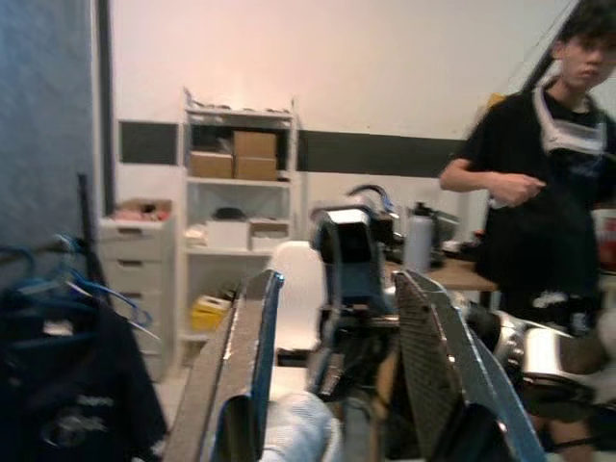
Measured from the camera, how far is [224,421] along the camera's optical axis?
0.064 meters

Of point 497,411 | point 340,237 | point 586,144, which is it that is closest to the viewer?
point 497,411

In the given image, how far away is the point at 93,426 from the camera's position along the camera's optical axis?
67.2 centimetres

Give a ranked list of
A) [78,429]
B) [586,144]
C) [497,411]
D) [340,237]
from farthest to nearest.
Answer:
[586,144]
[78,429]
[340,237]
[497,411]

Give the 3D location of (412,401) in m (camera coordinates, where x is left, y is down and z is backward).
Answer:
(-0.023, 0.039, -0.087)

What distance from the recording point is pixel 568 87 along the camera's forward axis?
1073mm

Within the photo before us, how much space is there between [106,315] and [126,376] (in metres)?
0.122

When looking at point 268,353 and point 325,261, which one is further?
point 325,261

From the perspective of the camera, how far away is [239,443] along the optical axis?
0.066m

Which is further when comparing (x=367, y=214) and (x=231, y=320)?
(x=367, y=214)

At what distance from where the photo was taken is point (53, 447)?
0.640m

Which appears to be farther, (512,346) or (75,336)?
(75,336)

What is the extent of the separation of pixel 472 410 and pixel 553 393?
34.6 centimetres

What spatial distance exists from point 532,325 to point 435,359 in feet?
1.192

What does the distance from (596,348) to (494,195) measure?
82.8cm

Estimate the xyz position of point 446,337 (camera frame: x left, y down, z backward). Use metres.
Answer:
(-0.027, 0.021, -0.077)

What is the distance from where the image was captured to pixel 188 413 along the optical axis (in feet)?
0.209

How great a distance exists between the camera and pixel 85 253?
0.809 metres

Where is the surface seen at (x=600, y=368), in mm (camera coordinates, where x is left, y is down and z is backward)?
(-237, 113, -318)

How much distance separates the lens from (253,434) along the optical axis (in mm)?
67

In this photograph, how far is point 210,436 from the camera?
2.37 inches

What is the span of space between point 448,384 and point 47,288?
0.767 meters

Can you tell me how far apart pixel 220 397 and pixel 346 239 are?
0.700 ft
